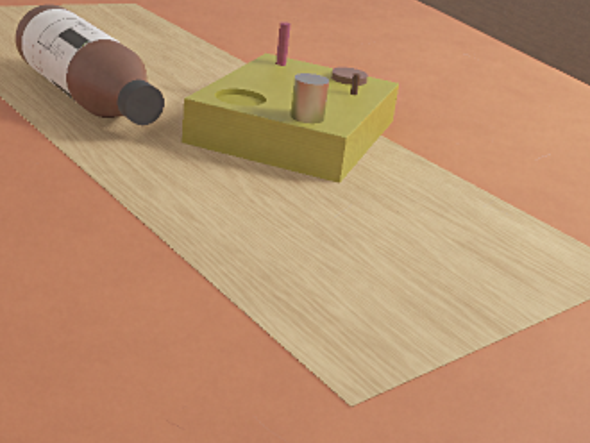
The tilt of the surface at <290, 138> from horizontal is 90°.
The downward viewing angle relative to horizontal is 27°.
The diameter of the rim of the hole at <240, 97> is 0.04 metres.
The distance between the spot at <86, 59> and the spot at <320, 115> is 0.18 metres.
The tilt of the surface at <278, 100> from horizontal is 0°.
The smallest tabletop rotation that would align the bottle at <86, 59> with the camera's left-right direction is 54°.
